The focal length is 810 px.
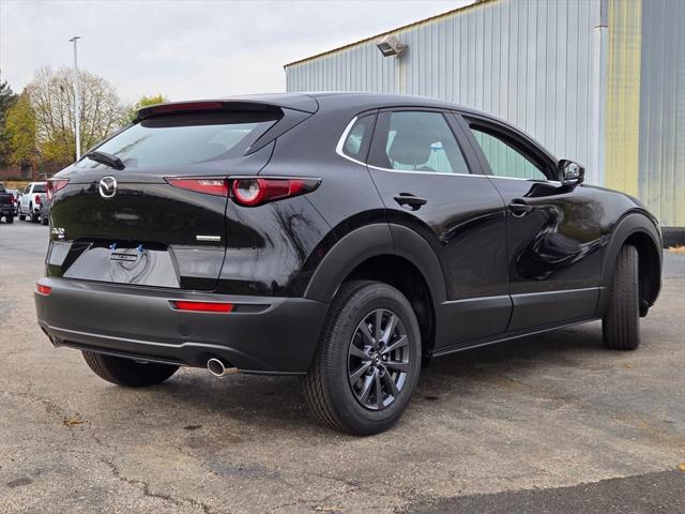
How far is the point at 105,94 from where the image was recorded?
2248 inches

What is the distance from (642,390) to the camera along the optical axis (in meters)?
4.78

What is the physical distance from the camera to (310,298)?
11.7 feet

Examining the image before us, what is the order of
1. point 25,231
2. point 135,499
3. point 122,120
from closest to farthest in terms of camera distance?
point 135,499 < point 25,231 < point 122,120

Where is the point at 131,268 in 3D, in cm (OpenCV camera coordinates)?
(-98, 5, 376)

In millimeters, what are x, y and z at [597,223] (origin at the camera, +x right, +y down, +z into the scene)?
(1733, -229, 5500)

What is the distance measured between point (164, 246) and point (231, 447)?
97 centimetres

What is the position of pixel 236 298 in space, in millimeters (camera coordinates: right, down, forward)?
(-459, 177, 3488)

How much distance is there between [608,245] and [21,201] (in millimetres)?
33200

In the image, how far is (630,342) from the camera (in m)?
5.84

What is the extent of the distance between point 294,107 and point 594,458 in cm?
213

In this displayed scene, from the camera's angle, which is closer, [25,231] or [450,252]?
[450,252]

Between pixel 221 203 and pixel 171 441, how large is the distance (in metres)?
1.17

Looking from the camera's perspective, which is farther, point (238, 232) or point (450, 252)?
point (450, 252)

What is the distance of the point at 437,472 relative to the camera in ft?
11.1

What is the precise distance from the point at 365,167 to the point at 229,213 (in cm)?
80

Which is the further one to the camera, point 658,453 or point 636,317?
point 636,317

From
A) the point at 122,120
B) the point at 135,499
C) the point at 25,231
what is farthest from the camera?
the point at 122,120

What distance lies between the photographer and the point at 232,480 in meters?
3.29

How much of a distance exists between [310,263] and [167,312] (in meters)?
0.66

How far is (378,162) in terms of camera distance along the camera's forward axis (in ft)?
13.4

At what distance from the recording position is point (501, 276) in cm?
467

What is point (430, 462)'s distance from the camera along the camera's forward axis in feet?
11.5
